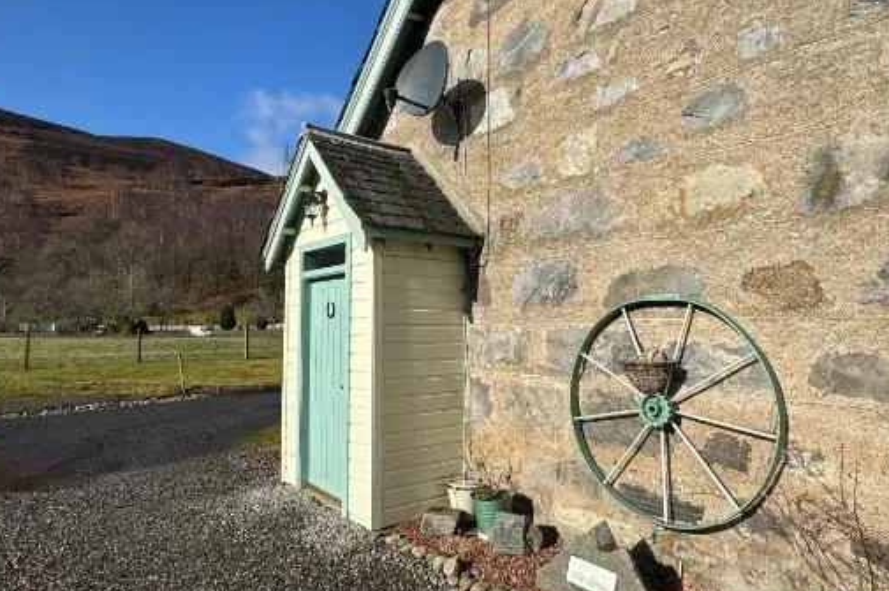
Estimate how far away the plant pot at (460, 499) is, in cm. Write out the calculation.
Edges: (463, 478), (463, 512)
Real size ≈ 32.9 cm
Apparent size = 512 - 478 = 34 px
Focal length ≈ 590 px
Distance = focal length · real size / apparent size = 590 · 32.9 / 34 = 570.9 cm
